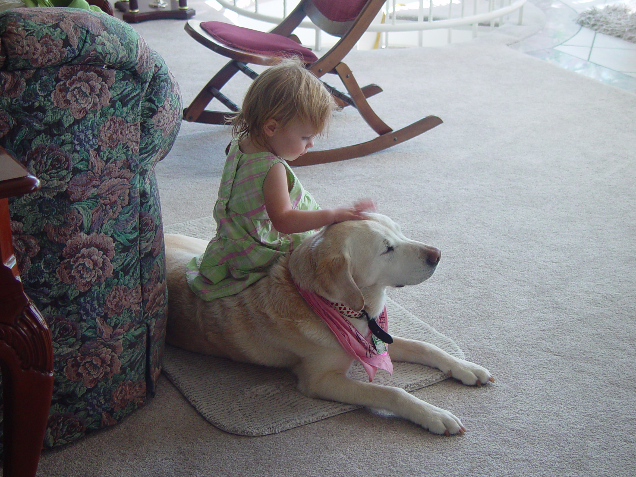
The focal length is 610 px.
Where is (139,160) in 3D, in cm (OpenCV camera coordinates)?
(-36, -16, 124)

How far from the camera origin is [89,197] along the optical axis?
116 centimetres

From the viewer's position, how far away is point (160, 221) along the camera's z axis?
1353mm

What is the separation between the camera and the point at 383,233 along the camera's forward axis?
1.41m

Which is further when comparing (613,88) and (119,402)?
(613,88)

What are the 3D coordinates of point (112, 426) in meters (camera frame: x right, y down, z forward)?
(-0.47, 0.44, 1.40)

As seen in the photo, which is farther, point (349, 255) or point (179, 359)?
point (179, 359)

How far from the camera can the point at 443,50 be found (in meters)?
4.32

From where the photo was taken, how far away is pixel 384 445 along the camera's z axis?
1.35m

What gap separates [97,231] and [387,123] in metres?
2.16

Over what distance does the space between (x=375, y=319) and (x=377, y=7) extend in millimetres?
1713

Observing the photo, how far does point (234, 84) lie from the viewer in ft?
11.8

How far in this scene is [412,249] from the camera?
1413mm

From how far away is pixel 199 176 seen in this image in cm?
264

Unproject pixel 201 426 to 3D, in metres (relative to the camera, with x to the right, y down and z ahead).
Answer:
(-0.27, 0.44, 1.41)

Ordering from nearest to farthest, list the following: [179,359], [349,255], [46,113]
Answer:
[46,113]
[349,255]
[179,359]

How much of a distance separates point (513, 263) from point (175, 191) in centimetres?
136

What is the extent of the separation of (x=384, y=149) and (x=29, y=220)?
2.04 m

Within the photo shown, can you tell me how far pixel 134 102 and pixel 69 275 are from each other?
1.19 ft

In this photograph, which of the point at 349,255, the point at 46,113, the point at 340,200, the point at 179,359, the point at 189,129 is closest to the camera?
the point at 46,113

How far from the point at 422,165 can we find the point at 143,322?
5.69ft

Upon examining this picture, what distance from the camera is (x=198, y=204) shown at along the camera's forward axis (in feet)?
7.92

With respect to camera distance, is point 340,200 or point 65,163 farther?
point 340,200
